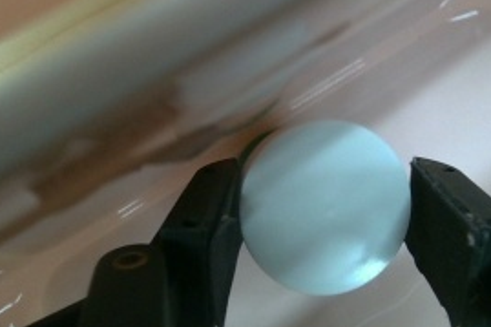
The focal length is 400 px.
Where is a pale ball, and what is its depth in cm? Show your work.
Location: (323, 209)
Edges: (324, 121), (324, 295)
Span in pixels = 295 − 121 = 174 px
Physical span ≈ 3.7 cm
Distance from the camera = focal length × physical span / span in pixels = 400 × 3.7 / 174 = 8.5 cm
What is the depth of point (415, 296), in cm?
15.4
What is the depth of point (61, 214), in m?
0.126
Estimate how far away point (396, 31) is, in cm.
14.7
